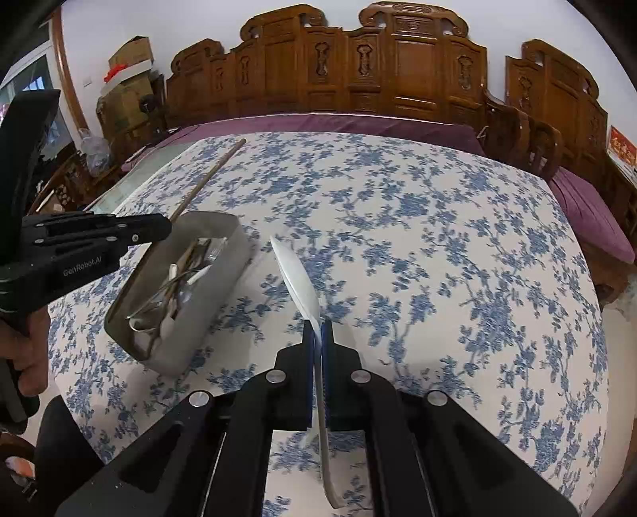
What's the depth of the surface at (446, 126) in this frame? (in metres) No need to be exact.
0.85 metres, roughly.

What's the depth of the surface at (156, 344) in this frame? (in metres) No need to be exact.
0.24 metres, roughly.

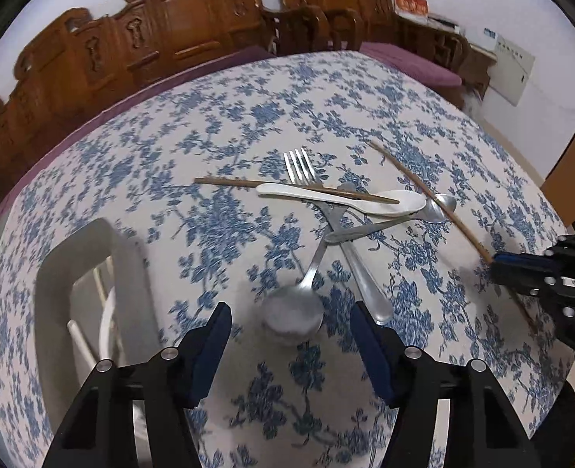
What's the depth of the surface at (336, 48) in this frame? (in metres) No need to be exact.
0.66 metres, roughly.

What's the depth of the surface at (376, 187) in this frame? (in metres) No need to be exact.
0.23 metres, roughly.

